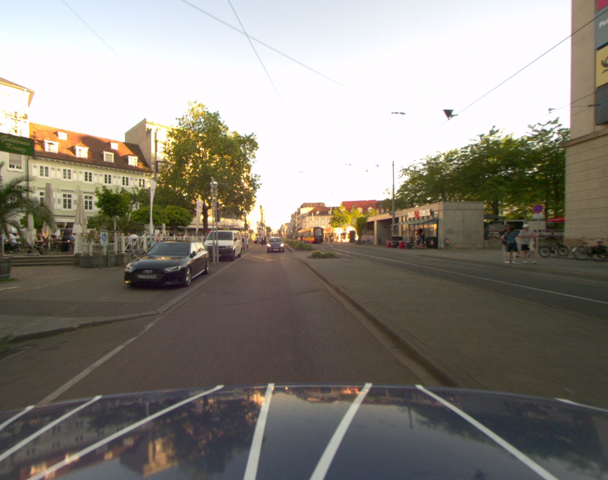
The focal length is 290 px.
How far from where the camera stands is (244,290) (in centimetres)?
882

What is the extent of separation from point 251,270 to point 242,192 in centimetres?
2336

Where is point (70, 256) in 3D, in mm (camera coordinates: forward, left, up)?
(15390, 13762, -948)

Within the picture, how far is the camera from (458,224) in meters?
30.0

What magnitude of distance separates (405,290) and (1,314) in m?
9.29

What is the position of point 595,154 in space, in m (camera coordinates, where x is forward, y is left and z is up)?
(17.77, -15.70, 4.66)

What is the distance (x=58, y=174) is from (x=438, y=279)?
43682mm

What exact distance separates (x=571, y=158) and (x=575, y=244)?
5.10 meters

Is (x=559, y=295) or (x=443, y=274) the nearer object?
(x=559, y=295)

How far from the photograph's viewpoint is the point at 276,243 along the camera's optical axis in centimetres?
2833

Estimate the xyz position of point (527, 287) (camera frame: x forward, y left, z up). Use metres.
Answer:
(9.21, -6.38, -1.38)

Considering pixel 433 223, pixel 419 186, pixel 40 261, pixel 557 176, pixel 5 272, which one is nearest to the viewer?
pixel 5 272

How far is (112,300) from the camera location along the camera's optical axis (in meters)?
7.02

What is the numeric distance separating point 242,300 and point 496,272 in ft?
35.4

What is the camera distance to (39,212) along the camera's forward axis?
9194 mm

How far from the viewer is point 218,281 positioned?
10528 millimetres

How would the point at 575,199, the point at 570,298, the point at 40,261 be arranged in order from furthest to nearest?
1. the point at 575,199
2. the point at 40,261
3. the point at 570,298

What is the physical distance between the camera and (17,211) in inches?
377

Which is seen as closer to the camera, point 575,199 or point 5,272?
point 5,272

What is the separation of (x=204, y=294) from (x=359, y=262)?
9.46 m

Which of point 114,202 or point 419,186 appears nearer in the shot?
point 114,202

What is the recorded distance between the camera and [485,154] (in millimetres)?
33293

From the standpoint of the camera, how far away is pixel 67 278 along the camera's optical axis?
9952mm
